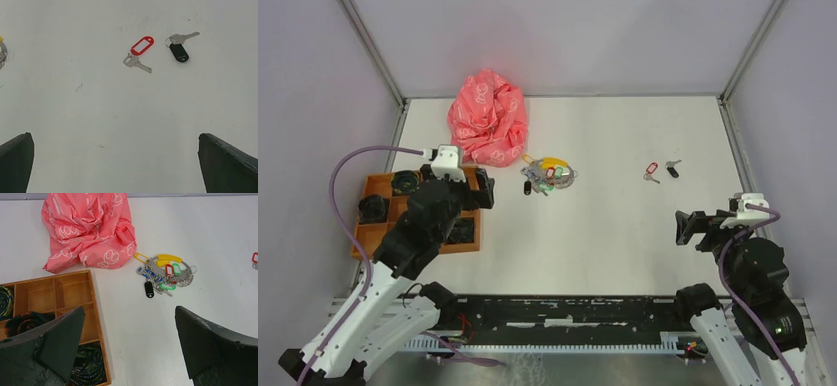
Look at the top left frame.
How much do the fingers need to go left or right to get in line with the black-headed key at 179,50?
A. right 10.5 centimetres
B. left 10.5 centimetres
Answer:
A
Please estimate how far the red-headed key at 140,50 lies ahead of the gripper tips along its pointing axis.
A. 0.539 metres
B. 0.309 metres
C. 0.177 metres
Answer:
B
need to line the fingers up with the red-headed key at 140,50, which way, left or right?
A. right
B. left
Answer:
A
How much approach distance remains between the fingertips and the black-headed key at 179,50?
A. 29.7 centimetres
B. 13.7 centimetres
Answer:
A
